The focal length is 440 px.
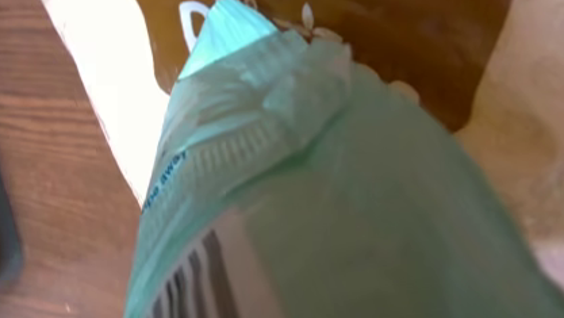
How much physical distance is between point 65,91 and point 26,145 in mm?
56

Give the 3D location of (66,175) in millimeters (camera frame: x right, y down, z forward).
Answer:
(-136, 10, 273)

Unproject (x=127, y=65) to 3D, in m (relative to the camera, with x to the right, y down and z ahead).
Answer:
(-0.081, -0.049, 0.227)

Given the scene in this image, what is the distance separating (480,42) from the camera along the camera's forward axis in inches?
6.62

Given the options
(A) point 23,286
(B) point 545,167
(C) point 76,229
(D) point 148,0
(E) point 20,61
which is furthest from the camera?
(A) point 23,286

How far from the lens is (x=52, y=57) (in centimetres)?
24.4

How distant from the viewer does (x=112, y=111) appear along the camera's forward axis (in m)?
0.240

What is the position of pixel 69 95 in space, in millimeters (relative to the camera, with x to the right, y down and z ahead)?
(-122, -37, 249)

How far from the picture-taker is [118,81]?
0.762 ft

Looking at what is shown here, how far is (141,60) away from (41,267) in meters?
0.192

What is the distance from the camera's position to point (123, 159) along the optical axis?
249 mm

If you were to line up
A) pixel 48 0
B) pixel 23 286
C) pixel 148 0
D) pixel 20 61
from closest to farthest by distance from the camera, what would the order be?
1. pixel 148 0
2. pixel 48 0
3. pixel 20 61
4. pixel 23 286

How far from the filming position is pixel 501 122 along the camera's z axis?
0.573 ft

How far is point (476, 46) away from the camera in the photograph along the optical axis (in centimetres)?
16.9

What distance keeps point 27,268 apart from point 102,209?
106 mm

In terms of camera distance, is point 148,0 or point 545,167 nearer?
point 545,167

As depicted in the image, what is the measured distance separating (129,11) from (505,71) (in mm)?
172

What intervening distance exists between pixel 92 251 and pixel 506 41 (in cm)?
26.6

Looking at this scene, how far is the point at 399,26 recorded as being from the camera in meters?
0.176

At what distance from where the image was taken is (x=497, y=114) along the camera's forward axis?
6.87 inches

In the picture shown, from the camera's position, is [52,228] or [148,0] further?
[52,228]

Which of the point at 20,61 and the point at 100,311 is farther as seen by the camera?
the point at 100,311

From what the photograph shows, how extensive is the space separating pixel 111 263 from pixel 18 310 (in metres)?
0.130
